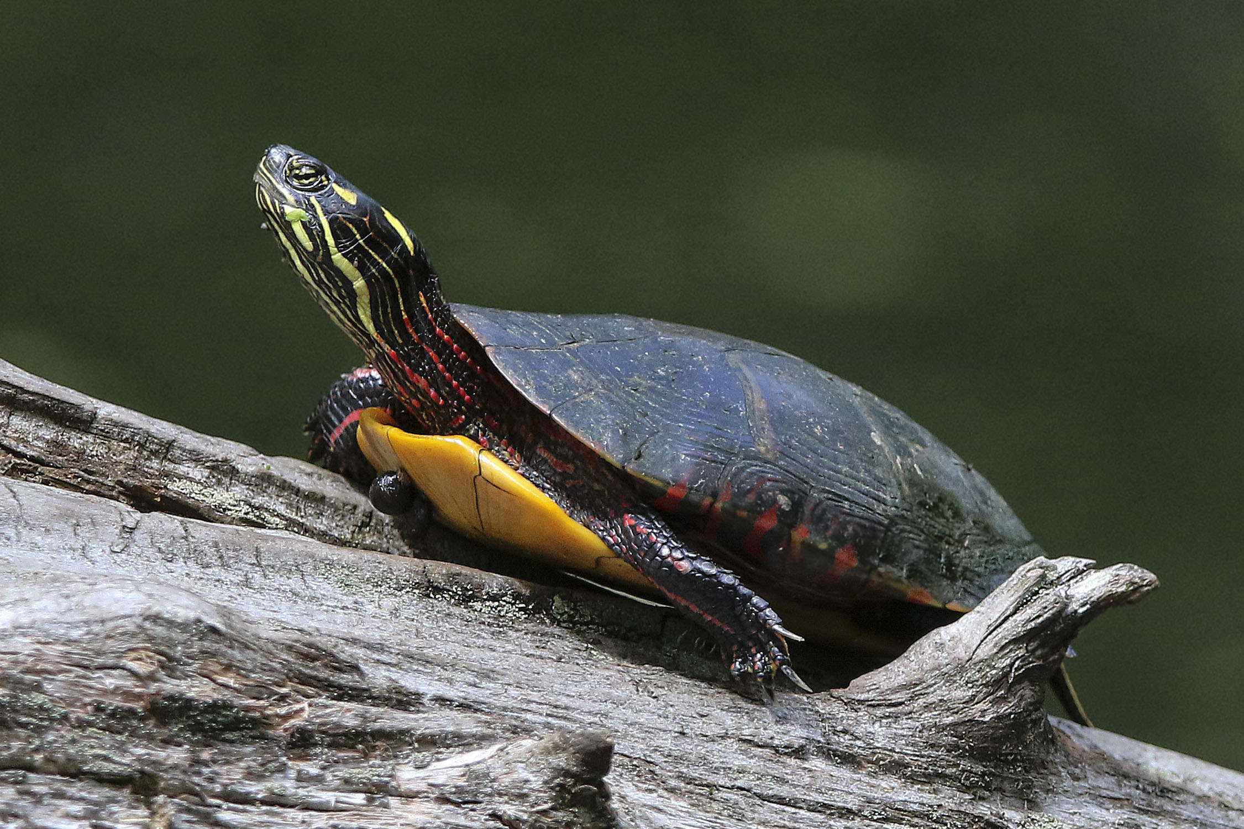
(1) Could you estimate how far the painted turtle is from the camera, in inches? A rough figure will do. Number only.
Solution: 10
